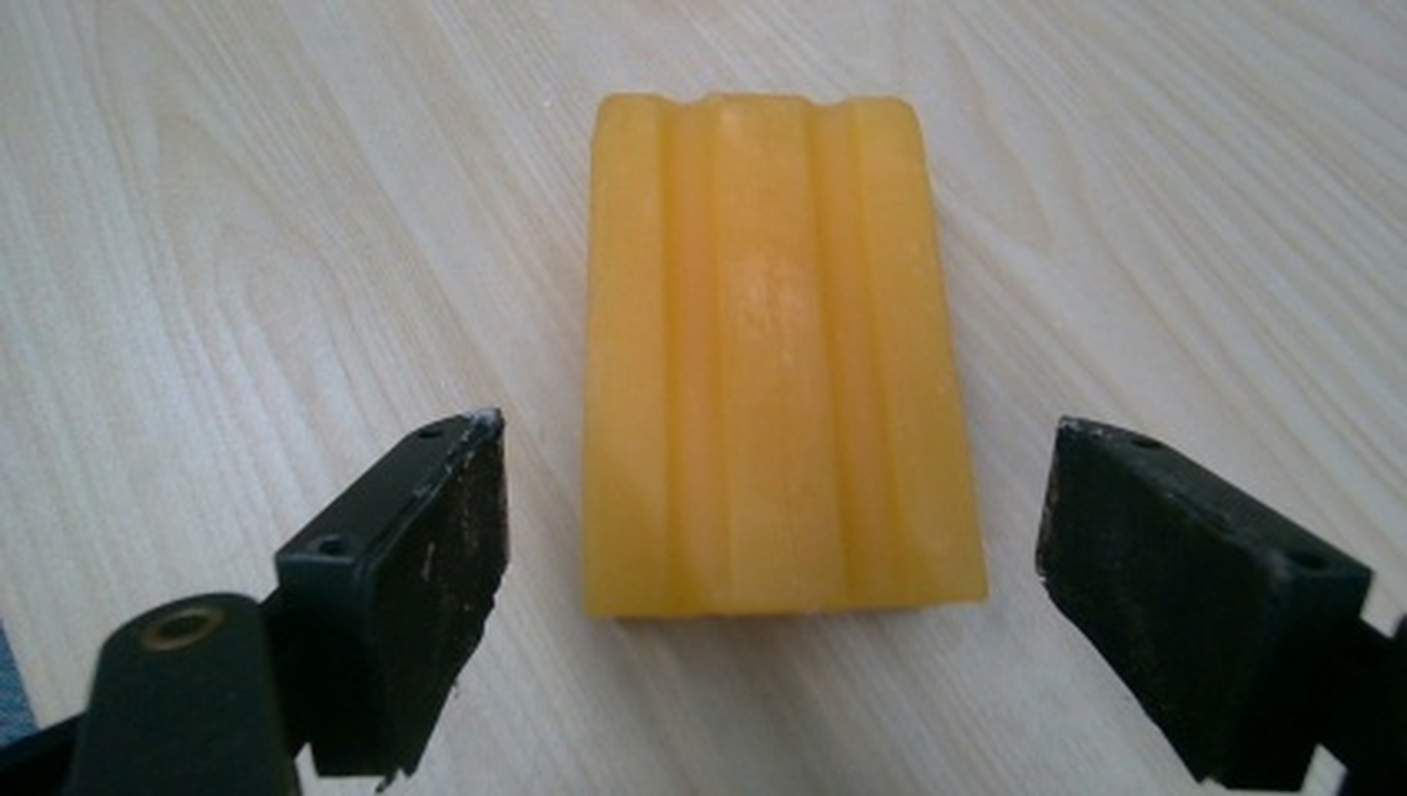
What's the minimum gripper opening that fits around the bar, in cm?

7.1

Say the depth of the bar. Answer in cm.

13.9

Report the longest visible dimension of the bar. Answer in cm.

10.6

